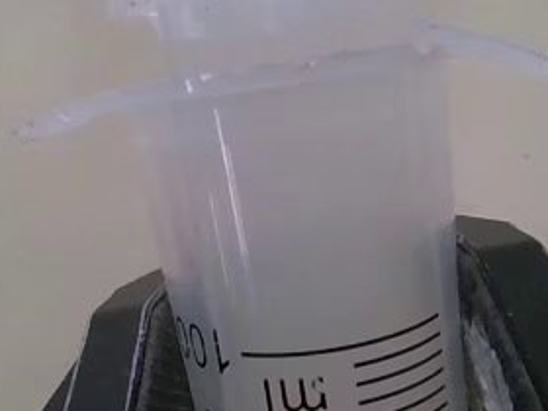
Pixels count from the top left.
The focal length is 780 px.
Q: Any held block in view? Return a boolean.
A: False
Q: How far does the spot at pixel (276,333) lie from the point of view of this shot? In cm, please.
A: 7.6cm.
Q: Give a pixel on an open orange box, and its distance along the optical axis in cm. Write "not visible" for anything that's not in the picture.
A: not visible
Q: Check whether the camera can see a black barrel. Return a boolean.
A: False
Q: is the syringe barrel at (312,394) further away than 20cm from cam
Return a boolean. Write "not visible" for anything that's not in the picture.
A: False
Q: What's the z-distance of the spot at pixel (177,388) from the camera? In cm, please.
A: 7.8cm.
